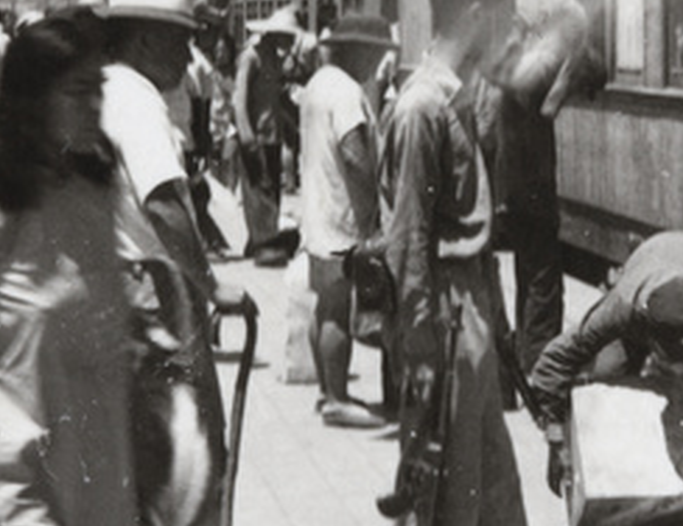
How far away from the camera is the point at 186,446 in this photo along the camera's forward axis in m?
5.05

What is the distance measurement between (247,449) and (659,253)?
2.26 meters

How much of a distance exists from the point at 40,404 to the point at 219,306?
99 centimetres

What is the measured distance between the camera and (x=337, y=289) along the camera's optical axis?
350 inches

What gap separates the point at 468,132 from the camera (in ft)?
17.9

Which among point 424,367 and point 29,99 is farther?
point 424,367

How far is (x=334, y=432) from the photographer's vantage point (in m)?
8.85

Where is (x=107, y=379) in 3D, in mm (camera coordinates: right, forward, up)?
(-467, 4413, -232)

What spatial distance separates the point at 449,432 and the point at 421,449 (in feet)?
0.28

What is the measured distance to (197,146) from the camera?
14000mm

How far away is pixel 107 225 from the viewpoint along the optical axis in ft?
14.7

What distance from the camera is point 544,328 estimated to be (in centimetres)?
961

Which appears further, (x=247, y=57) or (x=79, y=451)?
(x=247, y=57)

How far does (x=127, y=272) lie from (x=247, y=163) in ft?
32.7

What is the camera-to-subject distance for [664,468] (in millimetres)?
6607

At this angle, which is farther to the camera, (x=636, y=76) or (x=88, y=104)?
(x=636, y=76)

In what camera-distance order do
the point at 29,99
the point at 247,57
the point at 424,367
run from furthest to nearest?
the point at 247,57, the point at 424,367, the point at 29,99

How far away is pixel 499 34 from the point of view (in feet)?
18.7

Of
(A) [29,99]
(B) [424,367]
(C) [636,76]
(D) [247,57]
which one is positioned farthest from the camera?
(D) [247,57]

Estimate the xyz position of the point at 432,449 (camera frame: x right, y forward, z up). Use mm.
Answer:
(226, 5404, -463)

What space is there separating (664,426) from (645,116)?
21.7ft

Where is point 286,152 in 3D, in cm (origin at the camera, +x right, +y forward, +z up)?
(-45, 1812, 92)

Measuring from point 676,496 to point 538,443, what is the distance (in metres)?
2.08
